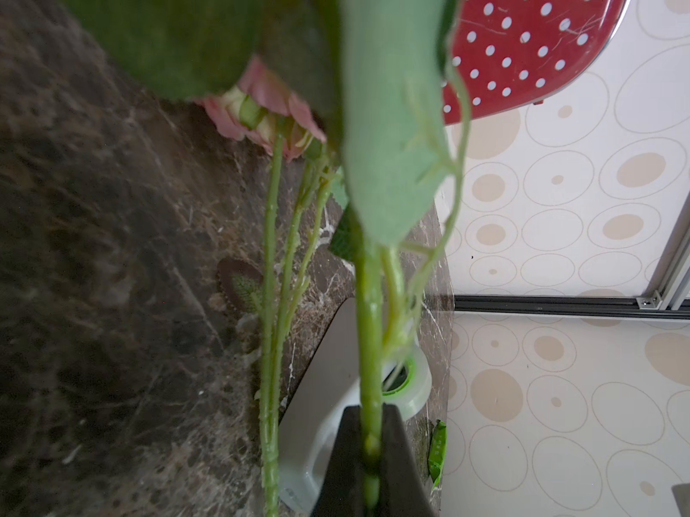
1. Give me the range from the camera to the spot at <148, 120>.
10.3 cm.
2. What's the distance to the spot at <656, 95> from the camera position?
36.1 cm.
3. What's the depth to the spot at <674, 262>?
49.4 cm.
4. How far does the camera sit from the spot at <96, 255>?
9.0 cm.
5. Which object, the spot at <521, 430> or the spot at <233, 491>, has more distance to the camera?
The spot at <521, 430>.
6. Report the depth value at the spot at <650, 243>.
49.8 cm.
